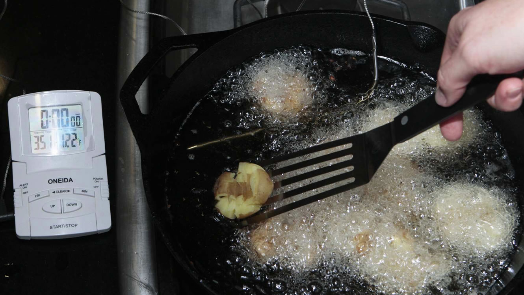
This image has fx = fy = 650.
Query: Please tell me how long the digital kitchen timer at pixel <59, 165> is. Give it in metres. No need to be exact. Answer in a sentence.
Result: The span of the digital kitchen timer at pixel <59, 165> along its longest direction is 0.12 m.
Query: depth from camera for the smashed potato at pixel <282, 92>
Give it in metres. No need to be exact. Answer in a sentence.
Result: The smashed potato at pixel <282, 92> lies at roughly 0.55 m from the camera.
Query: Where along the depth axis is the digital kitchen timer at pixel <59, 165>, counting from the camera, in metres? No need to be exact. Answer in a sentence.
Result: In this image, the depth of the digital kitchen timer at pixel <59, 165> is roughly 0.52 m.
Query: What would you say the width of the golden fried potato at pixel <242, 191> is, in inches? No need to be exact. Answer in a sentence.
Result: In reality, the golden fried potato at pixel <242, 191> is 2 in wide.
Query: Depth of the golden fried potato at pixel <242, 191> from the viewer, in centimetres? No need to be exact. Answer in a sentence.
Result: The distance between the lens and the golden fried potato at pixel <242, 191> is 50 cm.
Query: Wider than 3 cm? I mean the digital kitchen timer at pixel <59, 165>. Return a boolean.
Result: True
